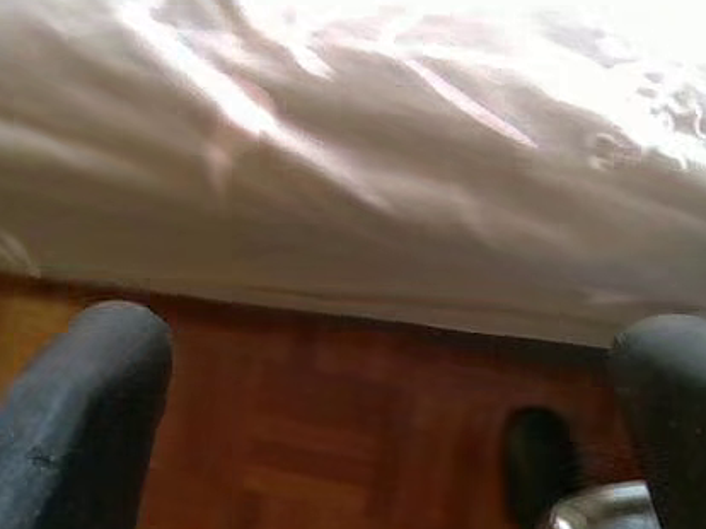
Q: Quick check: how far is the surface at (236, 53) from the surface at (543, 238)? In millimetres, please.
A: Approximately 137 millimetres.
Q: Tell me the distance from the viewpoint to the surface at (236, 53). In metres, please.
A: Approximately 0.260 metres.
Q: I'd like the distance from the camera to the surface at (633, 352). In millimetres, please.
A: Approximately 97 millimetres.
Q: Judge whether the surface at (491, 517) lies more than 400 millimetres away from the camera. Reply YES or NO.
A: YES.
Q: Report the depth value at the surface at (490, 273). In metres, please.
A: Approximately 0.294 metres.
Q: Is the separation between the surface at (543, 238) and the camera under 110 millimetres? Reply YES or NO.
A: NO.
